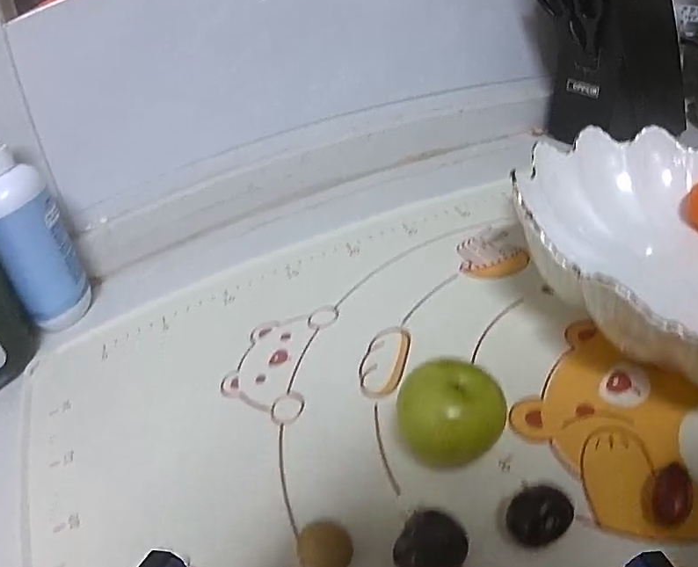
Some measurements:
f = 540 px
The spot at (518, 366) appears at a camera distance of 28.2cm.
The depth offset of the spot at (326, 81) relative to the spot at (416, 462) is 25.0cm.
The spot at (345, 119) lies at a distance from the spot at (421, 504) of about 39.2cm.
